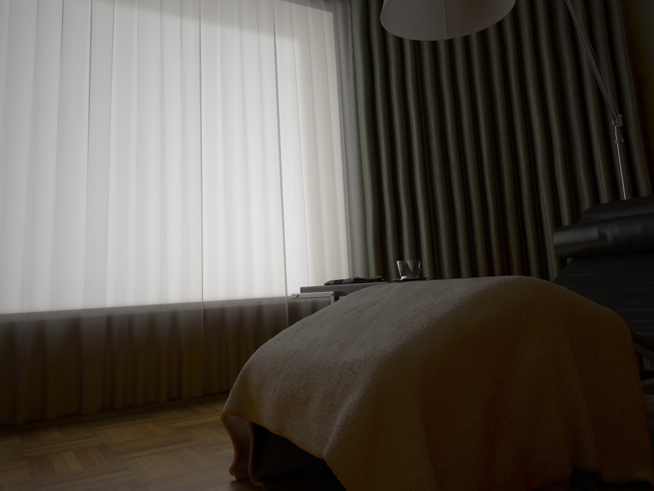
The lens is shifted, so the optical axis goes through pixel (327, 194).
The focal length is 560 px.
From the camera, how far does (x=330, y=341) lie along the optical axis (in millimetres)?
1309

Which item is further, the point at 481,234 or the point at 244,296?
the point at 481,234

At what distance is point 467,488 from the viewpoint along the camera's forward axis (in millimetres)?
1088

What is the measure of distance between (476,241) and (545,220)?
392 millimetres

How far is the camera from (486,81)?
331 cm

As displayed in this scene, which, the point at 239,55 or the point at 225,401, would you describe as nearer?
the point at 225,401

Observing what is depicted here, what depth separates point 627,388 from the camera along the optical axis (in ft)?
4.48

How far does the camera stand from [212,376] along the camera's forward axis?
274 cm

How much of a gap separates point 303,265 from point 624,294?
5.39ft

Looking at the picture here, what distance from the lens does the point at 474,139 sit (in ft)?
10.5

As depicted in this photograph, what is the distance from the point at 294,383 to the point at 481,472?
1.39 ft

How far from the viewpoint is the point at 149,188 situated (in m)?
2.74

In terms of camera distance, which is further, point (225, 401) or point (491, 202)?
point (491, 202)

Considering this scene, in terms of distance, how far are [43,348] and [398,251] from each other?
184 cm

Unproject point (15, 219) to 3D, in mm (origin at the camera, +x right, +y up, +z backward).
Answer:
(-1339, -107, -2420)

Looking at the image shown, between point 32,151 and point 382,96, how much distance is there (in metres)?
1.87

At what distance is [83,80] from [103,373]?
134 centimetres

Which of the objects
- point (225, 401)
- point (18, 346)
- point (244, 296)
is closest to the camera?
point (18, 346)

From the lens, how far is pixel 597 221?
7.01 ft

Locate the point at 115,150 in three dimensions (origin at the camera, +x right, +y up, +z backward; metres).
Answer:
(-1.01, 0.21, -2.69)

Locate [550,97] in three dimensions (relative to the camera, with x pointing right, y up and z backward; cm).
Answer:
(124, 54, -313)

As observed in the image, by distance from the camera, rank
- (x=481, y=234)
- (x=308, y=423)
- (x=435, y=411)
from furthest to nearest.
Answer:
(x=481, y=234)
(x=308, y=423)
(x=435, y=411)

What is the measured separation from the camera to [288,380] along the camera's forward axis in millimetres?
1295
